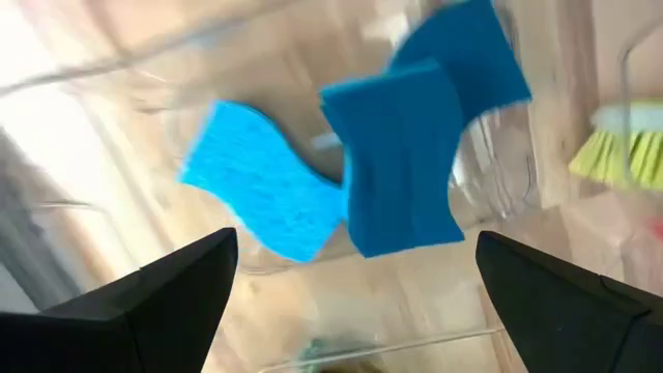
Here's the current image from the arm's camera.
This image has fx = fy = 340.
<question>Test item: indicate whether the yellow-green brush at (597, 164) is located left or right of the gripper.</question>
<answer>right</answer>
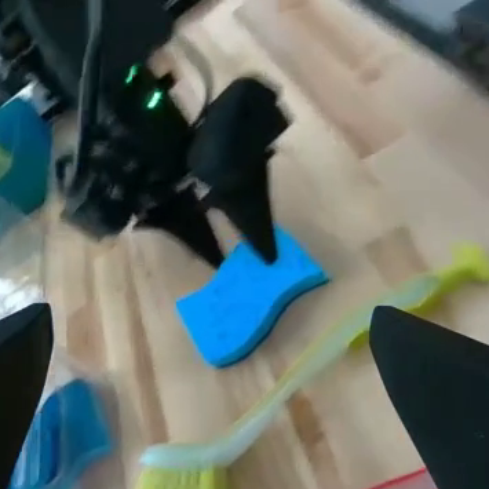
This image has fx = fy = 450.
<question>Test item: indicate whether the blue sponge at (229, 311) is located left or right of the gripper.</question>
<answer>right</answer>
